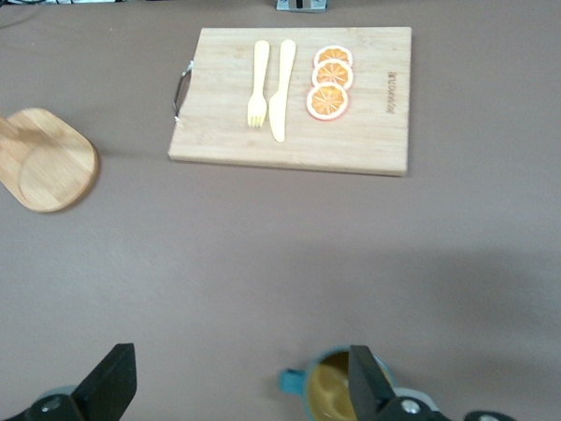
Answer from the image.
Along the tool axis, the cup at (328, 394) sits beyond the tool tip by 7.5 inches.
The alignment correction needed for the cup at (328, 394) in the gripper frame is 2.9 inches to the right and 4.8 inches down.
